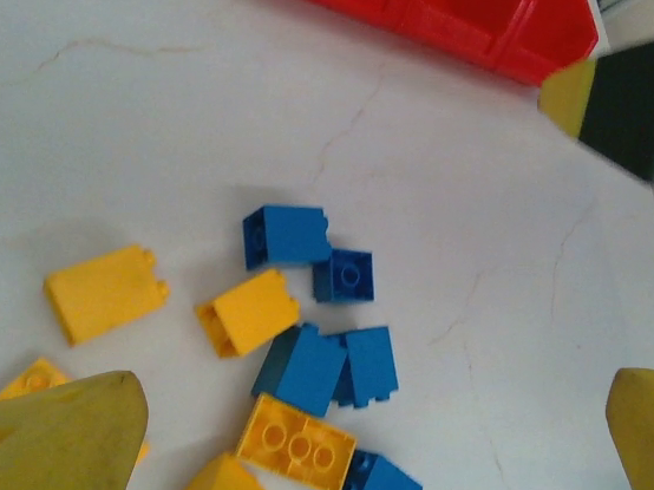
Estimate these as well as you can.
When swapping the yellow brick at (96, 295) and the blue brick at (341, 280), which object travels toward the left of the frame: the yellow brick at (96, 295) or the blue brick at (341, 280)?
the blue brick
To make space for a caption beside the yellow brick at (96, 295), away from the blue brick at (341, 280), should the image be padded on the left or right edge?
left
